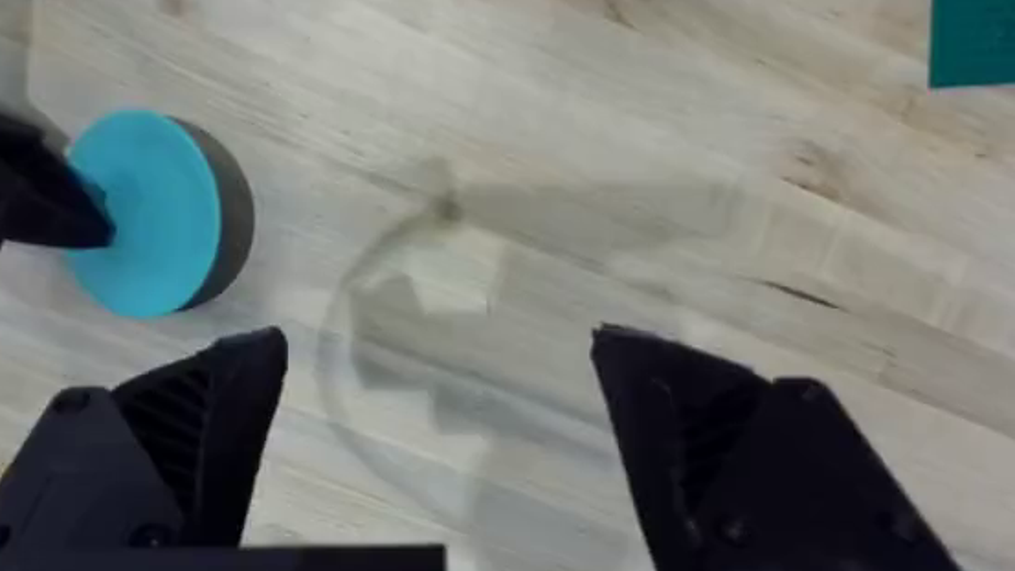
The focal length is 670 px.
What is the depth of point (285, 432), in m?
0.415
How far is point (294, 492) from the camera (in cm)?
42.1
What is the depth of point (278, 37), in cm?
38.3
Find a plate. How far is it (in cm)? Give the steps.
Pixel: (155, 210)
Opposite edges: (156, 315), (163, 113)
Apparent size = sqrt((163 - 156)**2 + (315 - 113)**2) = 202 px
Actual size ~ 11.6 cm
Depth = focal length * actual size / apparent size = 670 * 11.6 / 202 = 38.5 cm
